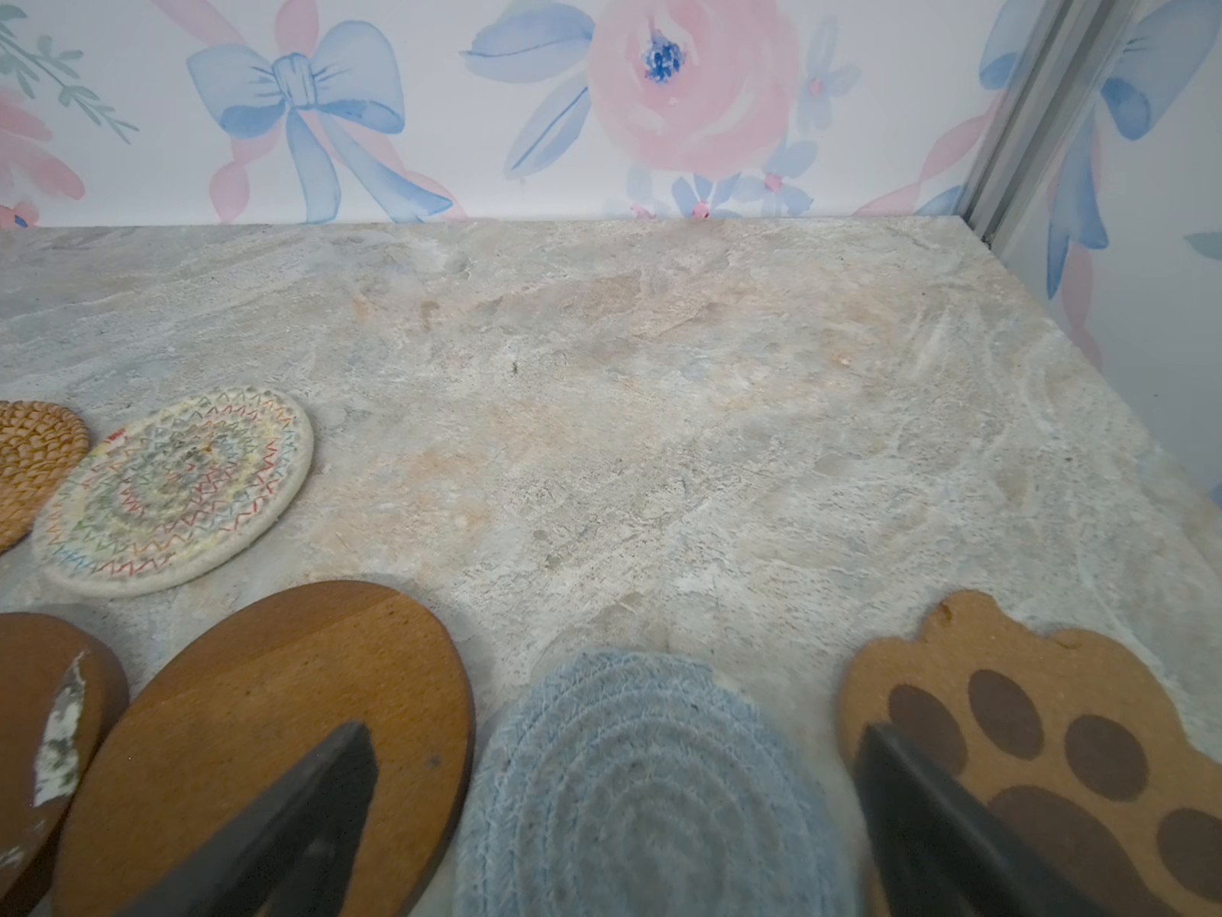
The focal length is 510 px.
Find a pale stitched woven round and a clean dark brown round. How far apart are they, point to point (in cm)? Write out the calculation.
Pale stitched woven round: pixel (641, 804), depth ≈ 14.8 cm
Clean dark brown round: pixel (1002, 708), depth ≈ 16.0 cm
Offset in the image plane ≈ 11.5 cm
Depth offset = 16.0 - 14.8 = 1.2 cm
Straight-line distance = √(offset in the image plane² + depth offset²) = √(11.5² + 1.2²) = 11.6 cm
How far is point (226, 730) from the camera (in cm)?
15.6
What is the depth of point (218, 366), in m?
0.28
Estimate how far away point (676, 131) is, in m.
0.38
